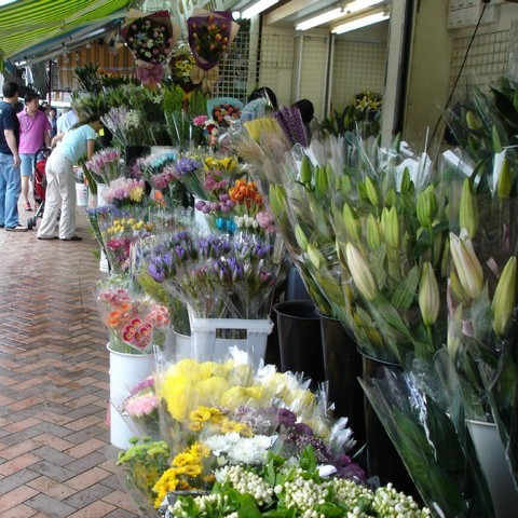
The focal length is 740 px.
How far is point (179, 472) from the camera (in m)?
1.927
